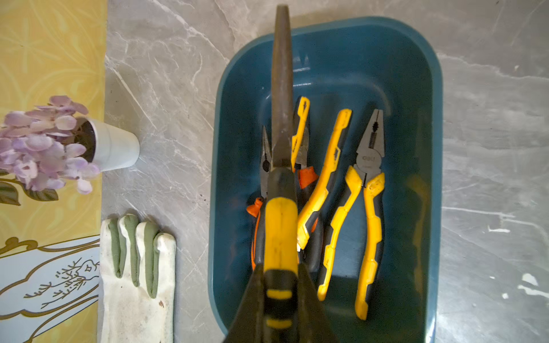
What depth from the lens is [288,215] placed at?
0.250 feet

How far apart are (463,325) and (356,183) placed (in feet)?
0.474

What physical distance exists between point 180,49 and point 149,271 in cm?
28.7

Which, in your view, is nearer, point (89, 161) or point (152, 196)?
point (89, 161)

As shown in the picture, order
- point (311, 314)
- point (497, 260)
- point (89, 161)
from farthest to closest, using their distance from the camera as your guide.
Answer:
point (89, 161)
point (497, 260)
point (311, 314)

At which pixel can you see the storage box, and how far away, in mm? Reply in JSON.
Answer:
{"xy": [435, 124], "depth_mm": 119}

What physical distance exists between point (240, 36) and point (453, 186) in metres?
0.270

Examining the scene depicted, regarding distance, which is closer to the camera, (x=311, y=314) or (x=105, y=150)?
(x=311, y=314)

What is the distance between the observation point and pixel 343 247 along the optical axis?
0.640ft

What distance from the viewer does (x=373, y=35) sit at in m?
0.145

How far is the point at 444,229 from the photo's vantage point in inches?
6.71

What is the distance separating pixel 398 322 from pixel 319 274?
0.066 meters

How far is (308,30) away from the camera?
0.150 m

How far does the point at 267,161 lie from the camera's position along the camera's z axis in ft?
0.675

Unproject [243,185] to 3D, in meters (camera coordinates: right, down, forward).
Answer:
(-0.035, 0.019, 0.203)

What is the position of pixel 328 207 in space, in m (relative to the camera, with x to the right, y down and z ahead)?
(0.053, 0.039, 0.196)

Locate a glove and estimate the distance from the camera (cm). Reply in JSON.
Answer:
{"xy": [136, 267], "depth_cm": 27.1}

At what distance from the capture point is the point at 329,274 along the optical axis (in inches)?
7.24

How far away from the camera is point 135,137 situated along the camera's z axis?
0.930 ft
